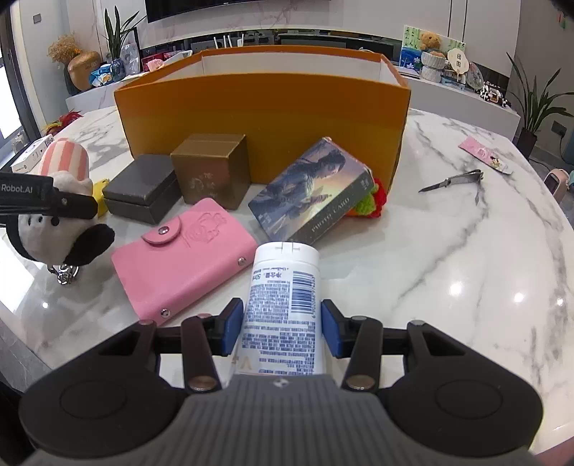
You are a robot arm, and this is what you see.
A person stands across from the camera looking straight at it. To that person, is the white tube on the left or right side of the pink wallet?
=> left
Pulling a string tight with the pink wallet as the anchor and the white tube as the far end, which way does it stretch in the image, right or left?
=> right
